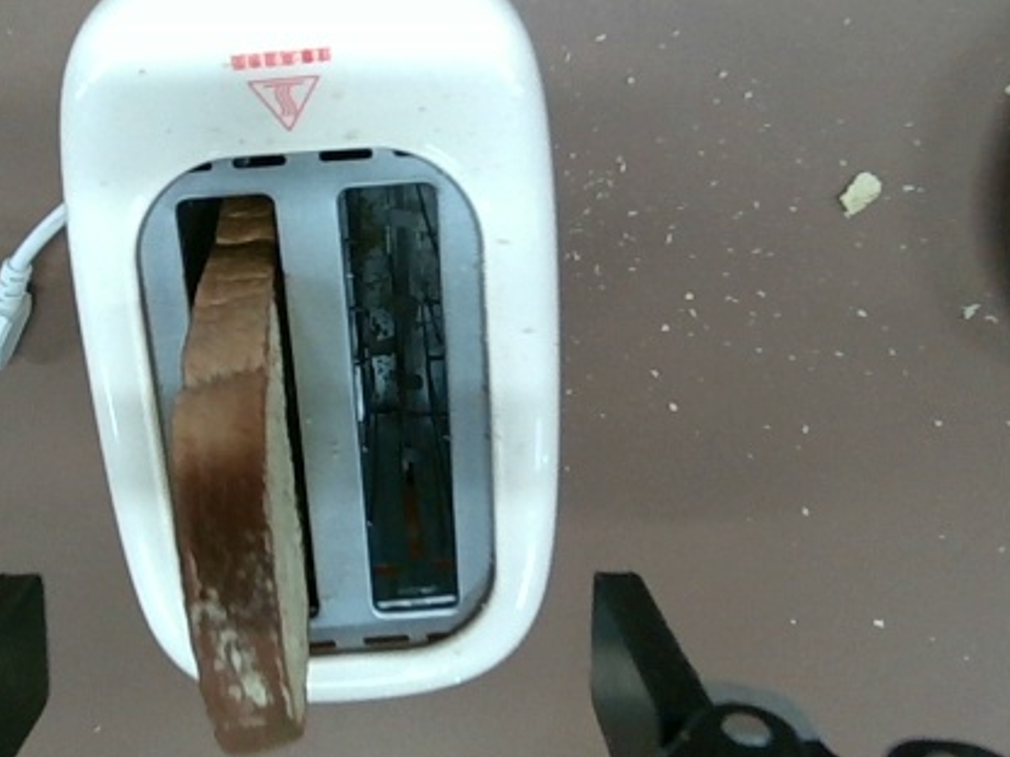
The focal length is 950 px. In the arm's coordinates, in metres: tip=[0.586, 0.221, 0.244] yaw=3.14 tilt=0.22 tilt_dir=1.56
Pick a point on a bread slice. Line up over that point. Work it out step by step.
Bread slice: pixel (234, 483)
Where the gripper would land: (341, 366)
Offset right in the image: about -0.019 m
Offset up in the image: about 0.005 m (measured in the arm's xy plane; from this camera angle, the point appears below the landing spot)
Image right, in the arm's axes = (cos(yaw), sin(yaw)) = (cos(3.14), sin(3.14)) = (-1.000, 0.002)
Image up, in the arm's axes = (-sin(yaw), cos(yaw)) = (-0.002, -1.000)
Move = offset right * image right + offset up * image up = -0.019 * (-1.000, 0.002) + 0.005 * (-0.002, -1.000) = (0.019, -0.005) m
Goal = tip + move = (0.586, 0.221) + (0.019, -0.005) = (0.605, 0.216) m
Distance to move = sqrt(0.019^2 + (-0.005)^2) = 0.01965 m
Lined up before the move (within 0.02 m)? 0.01965 < 0.02, so yes
